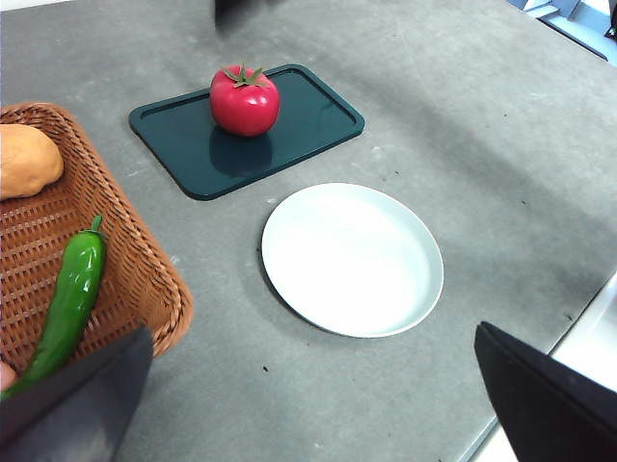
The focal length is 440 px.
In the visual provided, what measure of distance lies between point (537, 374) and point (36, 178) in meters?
0.433

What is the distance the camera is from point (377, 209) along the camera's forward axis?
496 mm

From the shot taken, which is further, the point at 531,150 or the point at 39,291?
the point at 531,150

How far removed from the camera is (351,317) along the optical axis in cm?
41.1

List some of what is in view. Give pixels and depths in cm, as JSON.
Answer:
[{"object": "plate", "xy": [353, 259], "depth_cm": 45.5}, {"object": "tomato", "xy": [246, 99], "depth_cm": 49.4}, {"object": "basket", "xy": [135, 270], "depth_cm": 36.0}, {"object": "green pepper", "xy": [67, 297], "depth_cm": 33.7}, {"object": "tray", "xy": [308, 121], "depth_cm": 58.4}]

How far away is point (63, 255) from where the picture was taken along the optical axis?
360mm

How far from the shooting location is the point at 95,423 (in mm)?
96

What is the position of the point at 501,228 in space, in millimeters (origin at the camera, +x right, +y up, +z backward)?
(224, 4, -529)

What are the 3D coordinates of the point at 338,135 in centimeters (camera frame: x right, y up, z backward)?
(3.0, 12.7, -57.6)

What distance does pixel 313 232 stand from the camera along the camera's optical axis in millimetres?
466

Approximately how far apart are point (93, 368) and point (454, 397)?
35.6 cm

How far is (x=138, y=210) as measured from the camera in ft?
1.468

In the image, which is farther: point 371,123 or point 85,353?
point 371,123

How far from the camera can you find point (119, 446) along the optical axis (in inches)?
4.20

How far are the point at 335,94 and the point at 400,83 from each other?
127 millimetres

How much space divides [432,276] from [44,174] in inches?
15.03

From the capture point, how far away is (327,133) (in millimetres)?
574
